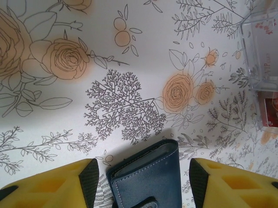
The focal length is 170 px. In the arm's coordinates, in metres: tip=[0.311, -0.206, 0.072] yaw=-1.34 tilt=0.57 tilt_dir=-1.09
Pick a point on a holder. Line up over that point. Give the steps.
Holder: at (150, 177)
Going straight down, the gripper lands at: (106, 127)
Offset right in the image ≈ 0.031 m
Offset up in the image ≈ -0.052 m
Image right, in the arm's axes = (cos(yaw), sin(yaw)) = (cos(-1.34), sin(-1.34)) = (0.229, -0.973)
Image up, in the arm's axes = (-sin(yaw), cos(yaw)) = (0.973, 0.229)
Move = offset right * image right + offset up * image up = 0.031 * (0.229, -0.973) + (-0.052) * (0.973, 0.229) = (-0.043, -0.042) m
New position = tip + move = (0.311, -0.206) + (-0.043, -0.042) = (0.268, -0.248) m
Distance to move = sqrt((-0.043)^2 + (-0.042)^2) = 0.060 m
Lined up to begin with (within 0.02 m)? 0.060 >= 0.02, so no
